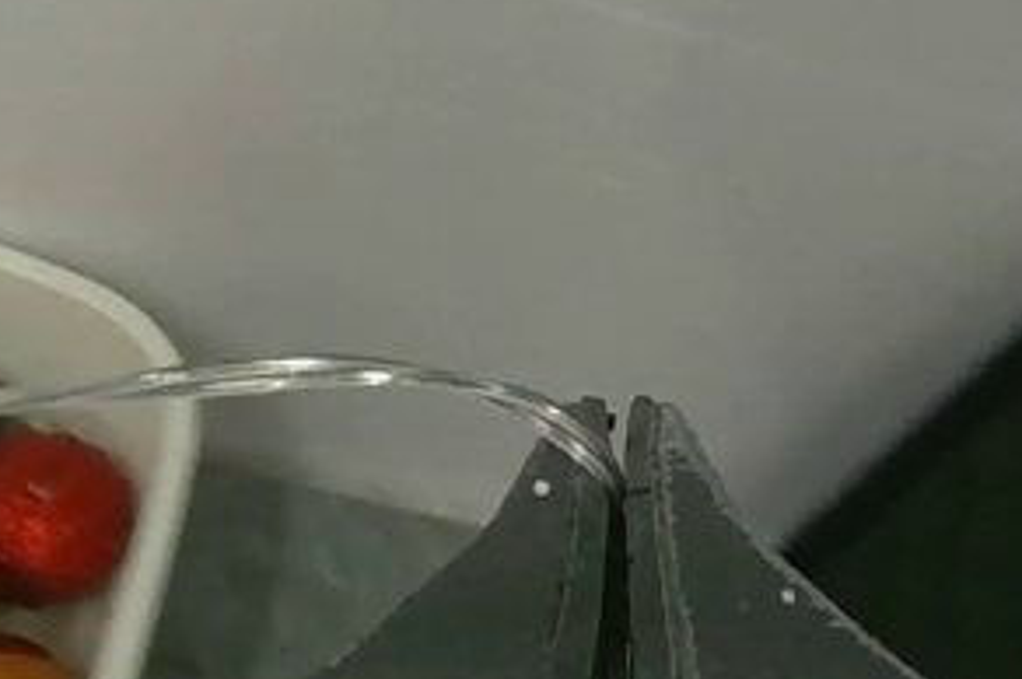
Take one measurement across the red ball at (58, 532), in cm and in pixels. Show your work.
Real span ~ 5.3 cm
Edges: (6, 442), (92, 590)
Span in the image = sqrt((92 - 6)**2 + (590 - 442)**2) = 171 px
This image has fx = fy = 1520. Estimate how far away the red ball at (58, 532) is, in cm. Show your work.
Depth = focal length * real span / span in the image = 1520 * 5.3 / 171 = 47.1 cm
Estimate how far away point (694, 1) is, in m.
0.391
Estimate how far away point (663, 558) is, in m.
0.101
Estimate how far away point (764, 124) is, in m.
0.420
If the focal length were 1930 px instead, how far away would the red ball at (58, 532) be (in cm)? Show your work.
Depth = focal length * real span / span in the image = 1930 * 5.3 / 171 = 59.8 cm
